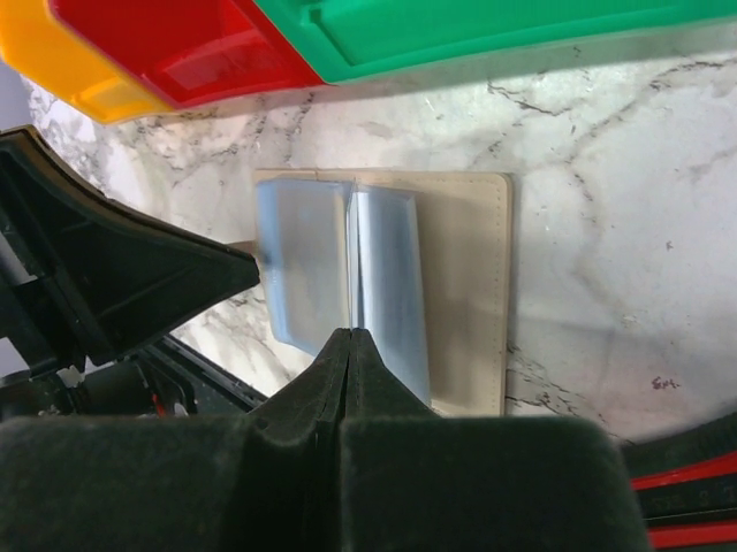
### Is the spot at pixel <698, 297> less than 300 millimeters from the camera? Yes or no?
yes

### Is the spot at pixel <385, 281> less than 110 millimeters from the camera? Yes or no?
no

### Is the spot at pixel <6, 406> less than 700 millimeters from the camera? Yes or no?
yes

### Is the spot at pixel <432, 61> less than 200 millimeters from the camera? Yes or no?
yes

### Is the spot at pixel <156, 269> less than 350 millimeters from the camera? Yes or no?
yes

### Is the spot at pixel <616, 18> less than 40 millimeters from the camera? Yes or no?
no

